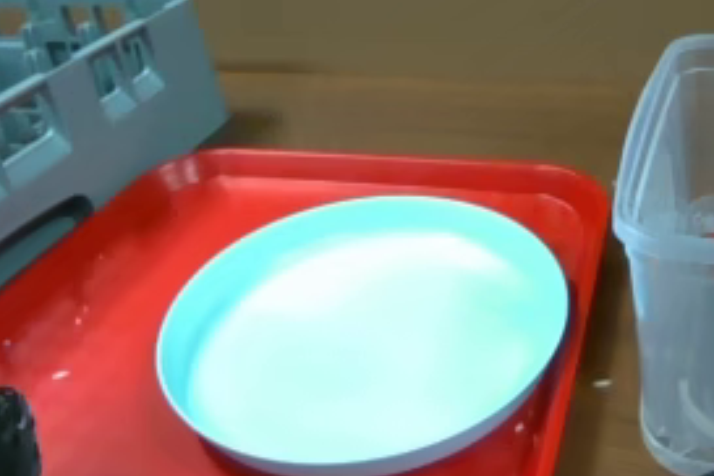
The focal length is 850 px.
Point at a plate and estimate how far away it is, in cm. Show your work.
Pixel: (359, 333)
Edges: (157, 362), (565, 316)
Span in pixels = √((565 - 157)² + (362 - 316)²) = 411 px
True span ≈ 17.9 cm
Depth = focal length · true span / span in pixels = 850 · 17.9 / 411 = 37.0 cm
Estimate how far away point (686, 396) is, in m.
0.306
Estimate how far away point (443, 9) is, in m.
0.648
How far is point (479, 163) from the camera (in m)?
0.504
